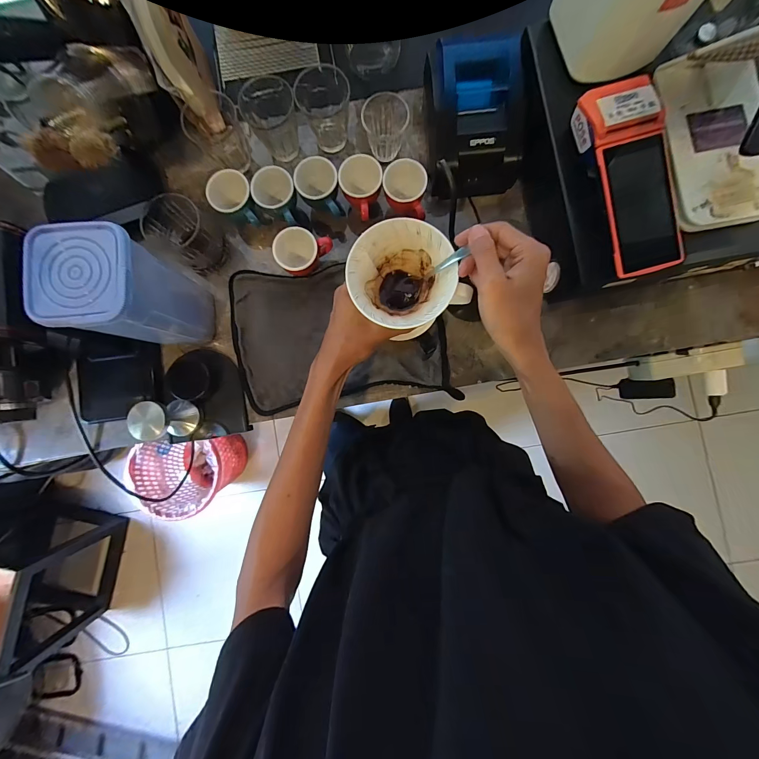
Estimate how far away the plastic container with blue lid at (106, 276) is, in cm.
42.0
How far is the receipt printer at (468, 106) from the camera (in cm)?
45.7
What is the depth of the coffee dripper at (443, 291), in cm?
36.7
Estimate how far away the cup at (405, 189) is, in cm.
47.5
